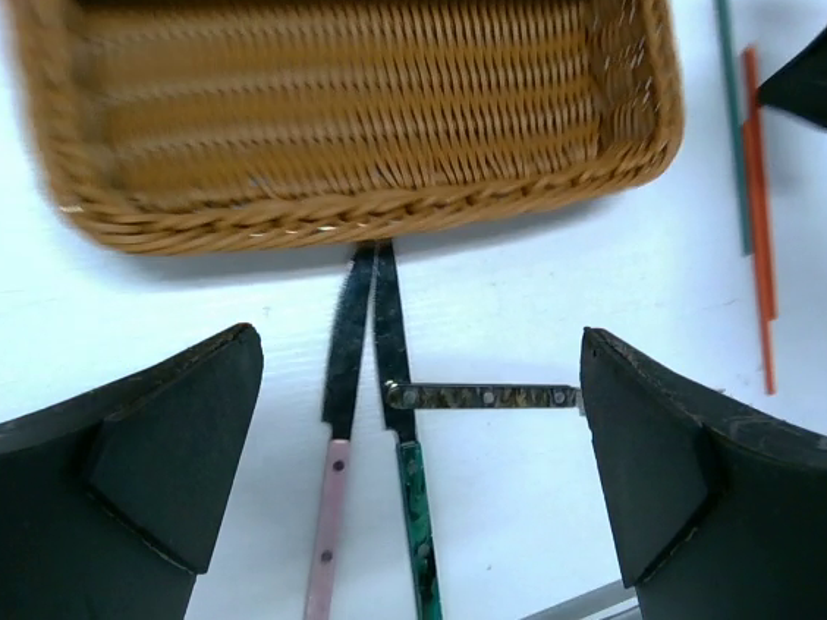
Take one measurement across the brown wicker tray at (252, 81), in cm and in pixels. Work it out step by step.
Real size ≈ 29.0 cm
Edges: (27, 85), (679, 85)
Size in the image = 679 − 27 = 652 px
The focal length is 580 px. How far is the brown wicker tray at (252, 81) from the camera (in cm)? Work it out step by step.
Depth = focal length × real size ÷ size in the image = 580 × 29.0 ÷ 652 = 25.8 cm
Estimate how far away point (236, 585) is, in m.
0.282
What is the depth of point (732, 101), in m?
0.388
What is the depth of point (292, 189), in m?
0.282
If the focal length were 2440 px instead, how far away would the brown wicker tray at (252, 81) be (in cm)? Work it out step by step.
Depth = focal length × real size ÷ size in the image = 2440 × 29.0 ÷ 652 = 108.5 cm
